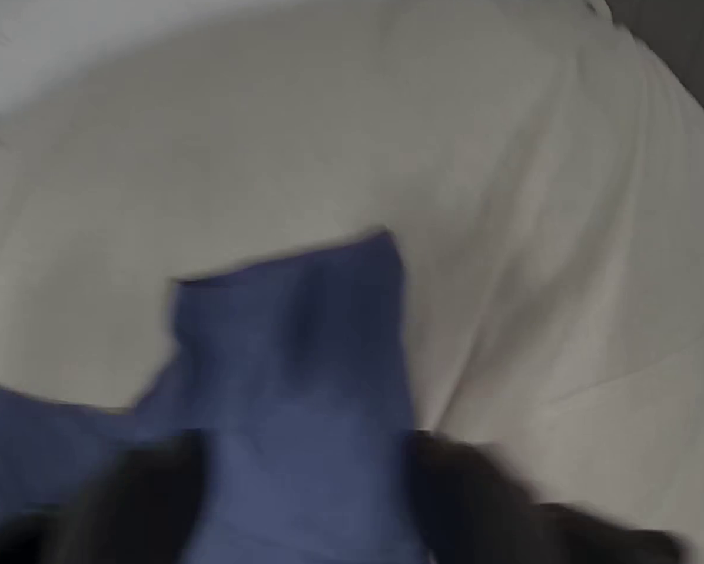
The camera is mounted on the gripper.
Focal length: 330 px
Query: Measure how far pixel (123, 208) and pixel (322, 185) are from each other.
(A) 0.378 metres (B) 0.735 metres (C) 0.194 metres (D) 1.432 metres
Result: (C)
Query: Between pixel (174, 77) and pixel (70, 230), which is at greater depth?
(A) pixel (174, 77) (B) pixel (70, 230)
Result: (A)
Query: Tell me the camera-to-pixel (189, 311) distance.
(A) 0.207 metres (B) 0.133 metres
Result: (A)
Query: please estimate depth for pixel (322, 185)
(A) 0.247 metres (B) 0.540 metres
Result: (A)
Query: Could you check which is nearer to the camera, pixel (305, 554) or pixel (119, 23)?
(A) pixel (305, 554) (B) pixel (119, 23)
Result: (A)
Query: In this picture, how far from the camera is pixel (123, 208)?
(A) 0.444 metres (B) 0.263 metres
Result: (B)
